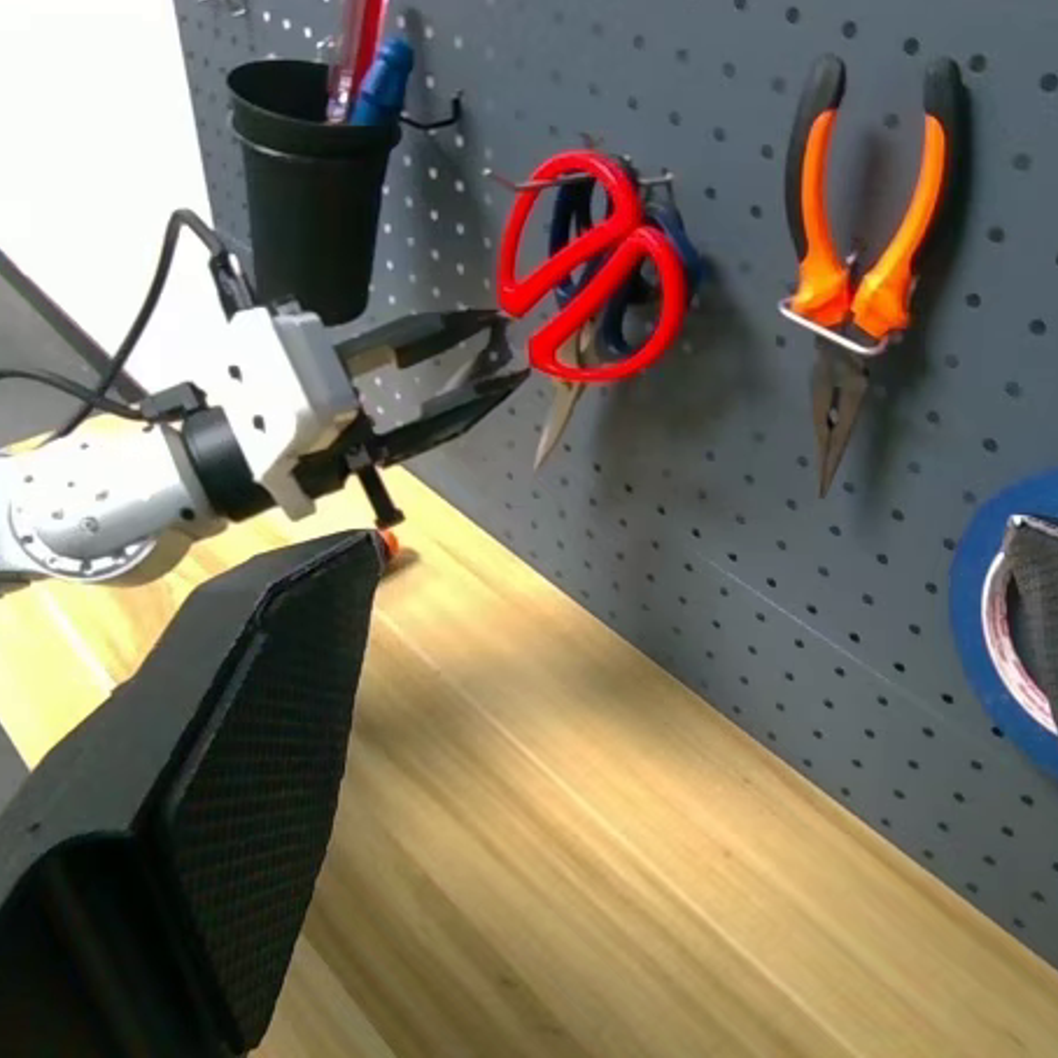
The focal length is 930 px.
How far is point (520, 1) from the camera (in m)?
0.413
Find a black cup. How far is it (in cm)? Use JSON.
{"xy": [313, 173], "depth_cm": 42.7}
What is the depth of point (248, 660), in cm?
6.7
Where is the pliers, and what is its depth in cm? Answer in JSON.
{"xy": [863, 318], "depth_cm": 32.5}
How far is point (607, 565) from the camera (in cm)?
54.6
